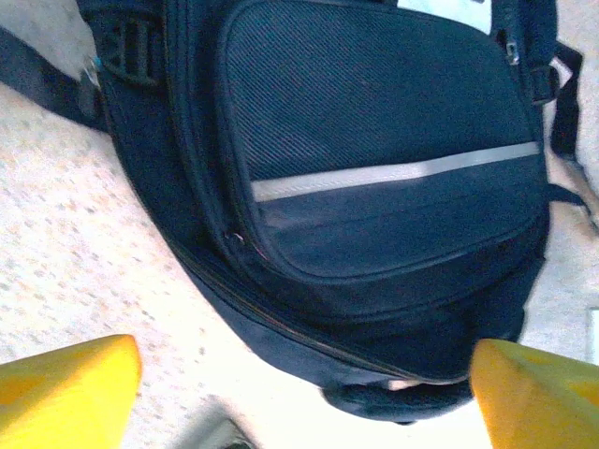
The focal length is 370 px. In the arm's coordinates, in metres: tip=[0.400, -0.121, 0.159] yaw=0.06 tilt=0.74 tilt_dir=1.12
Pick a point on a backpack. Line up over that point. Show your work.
Backpack: pixel (333, 158)
Where the gripper would land: (224, 320)
Gap right in the picture ≈ 0.050 m
Gap up in the picture ≈ 0.085 m
Picture right, in the arm's axes = (cos(yaw), sin(yaw)) = (cos(0.06), sin(0.06)) = (0.998, 0.060)
Picture up, in the arm's axes = (-sin(yaw), cos(yaw)) = (-0.060, 0.998)
Move = gap right × picture right + gap up × picture up = 0.050 × (0.998, 0.060) + 0.085 × (-0.060, 0.998) = (0.045, 0.088) m
Goal = tip + move = (0.400, -0.121) + (0.045, 0.088) = (0.445, -0.033) m
Distance to move = √(0.045² + 0.088²) = 0.099 m
Lined up to begin with (within 0.02 m)? 0.099 ≥ 0.02, so no
